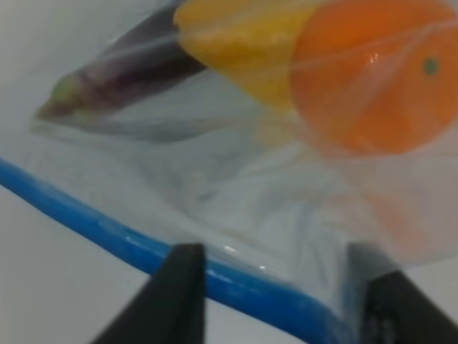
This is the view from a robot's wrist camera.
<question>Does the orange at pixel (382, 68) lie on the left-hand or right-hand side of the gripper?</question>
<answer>That's right.</answer>
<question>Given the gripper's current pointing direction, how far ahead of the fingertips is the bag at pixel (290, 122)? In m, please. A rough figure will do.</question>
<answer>0.22 metres in the pointing direction.</answer>
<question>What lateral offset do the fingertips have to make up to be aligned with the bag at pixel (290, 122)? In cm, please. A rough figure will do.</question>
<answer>Roughly 2 centimetres right.</answer>
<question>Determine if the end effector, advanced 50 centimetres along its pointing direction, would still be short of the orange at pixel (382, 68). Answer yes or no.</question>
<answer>no</answer>
